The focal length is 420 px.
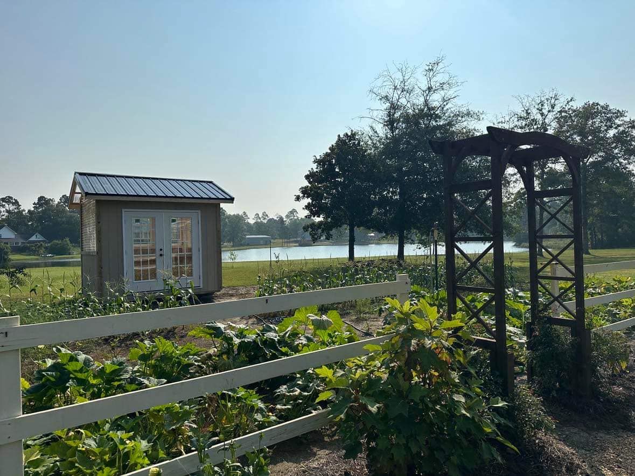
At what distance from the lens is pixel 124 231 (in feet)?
32.3

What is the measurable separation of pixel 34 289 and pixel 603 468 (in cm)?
781

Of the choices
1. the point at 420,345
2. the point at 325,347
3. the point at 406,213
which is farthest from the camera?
the point at 406,213

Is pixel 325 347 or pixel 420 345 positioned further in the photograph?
pixel 325 347

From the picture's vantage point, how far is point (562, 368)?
3967mm

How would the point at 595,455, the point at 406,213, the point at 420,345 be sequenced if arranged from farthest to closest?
the point at 406,213 → the point at 595,455 → the point at 420,345

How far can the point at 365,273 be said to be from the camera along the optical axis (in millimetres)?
10430

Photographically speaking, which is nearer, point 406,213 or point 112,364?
point 112,364

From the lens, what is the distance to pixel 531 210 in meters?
4.65

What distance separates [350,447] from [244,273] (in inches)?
627

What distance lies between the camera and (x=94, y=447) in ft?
7.31

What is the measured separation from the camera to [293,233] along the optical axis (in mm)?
77562

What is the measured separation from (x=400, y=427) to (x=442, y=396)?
0.34m

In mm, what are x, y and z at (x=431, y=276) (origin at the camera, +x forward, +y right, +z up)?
(8750, 2354, -794)

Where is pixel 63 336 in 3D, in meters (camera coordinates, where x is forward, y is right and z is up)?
(2.03, -1.22, -0.47)

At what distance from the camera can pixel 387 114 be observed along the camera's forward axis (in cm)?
2322

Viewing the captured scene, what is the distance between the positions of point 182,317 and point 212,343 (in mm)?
3395

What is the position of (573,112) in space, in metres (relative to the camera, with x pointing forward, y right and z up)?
(30.95, 18.66, 9.17)

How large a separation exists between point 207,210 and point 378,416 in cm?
920

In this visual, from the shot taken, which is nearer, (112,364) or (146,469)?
(146,469)

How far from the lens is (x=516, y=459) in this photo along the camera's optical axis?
2.83 m

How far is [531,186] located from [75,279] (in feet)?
27.6

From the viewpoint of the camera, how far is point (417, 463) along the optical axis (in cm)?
244
